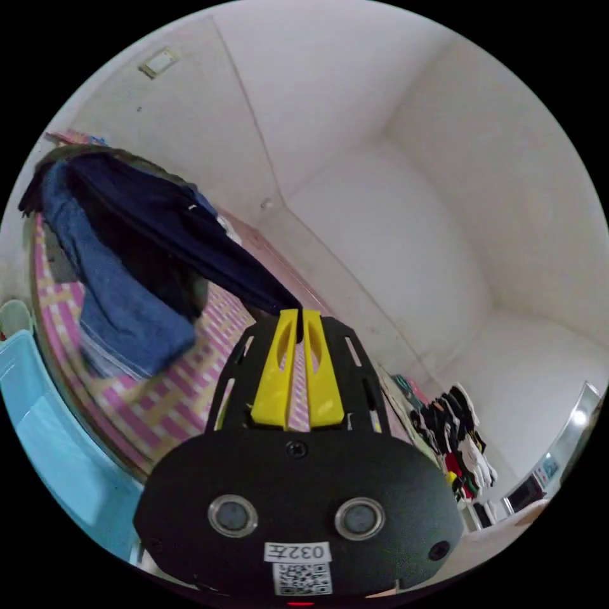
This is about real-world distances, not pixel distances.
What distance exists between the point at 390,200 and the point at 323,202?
81.8cm

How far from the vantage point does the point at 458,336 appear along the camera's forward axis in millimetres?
2211

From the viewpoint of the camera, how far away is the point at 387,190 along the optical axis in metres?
1.751

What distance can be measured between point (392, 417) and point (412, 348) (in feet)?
5.165

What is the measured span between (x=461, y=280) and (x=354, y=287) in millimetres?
1637

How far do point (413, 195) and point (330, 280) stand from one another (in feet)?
5.108

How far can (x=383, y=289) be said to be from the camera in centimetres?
208.2

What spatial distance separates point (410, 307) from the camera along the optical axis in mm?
2122

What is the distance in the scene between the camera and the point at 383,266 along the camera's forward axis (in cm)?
200.3

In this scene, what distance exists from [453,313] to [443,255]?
0.874m

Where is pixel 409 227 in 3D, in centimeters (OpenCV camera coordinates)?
(125.4, -102.4, 184.5)

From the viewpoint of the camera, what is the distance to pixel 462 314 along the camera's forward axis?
2.098 meters

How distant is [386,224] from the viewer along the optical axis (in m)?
1.867

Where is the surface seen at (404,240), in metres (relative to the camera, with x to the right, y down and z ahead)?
(1.184, -0.863, 1.893)

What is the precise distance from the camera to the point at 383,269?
2014 mm

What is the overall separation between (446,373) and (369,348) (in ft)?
4.988

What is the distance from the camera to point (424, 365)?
237.8 cm

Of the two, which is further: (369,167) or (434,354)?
(434,354)

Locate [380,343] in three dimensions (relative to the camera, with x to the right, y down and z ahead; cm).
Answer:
(99.7, 44.3, 230.0)
